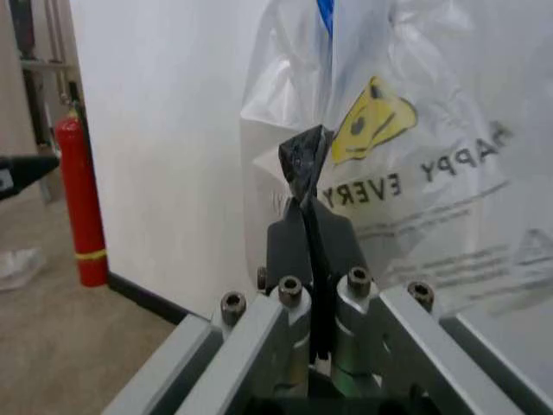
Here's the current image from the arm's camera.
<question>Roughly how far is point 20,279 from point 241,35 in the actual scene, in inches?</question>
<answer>38.9 in or so.</answer>
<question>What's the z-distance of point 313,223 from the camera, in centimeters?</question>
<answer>Looks like 11.7 cm.</answer>
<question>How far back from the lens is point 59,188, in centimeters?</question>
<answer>Estimated at 180.7 cm.</answer>
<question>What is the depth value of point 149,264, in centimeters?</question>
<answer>About 80.7 cm from the camera.</answer>
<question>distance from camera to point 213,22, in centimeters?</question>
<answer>The depth is 55.2 cm.</answer>
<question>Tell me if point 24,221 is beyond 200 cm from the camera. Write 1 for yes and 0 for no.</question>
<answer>0</answer>
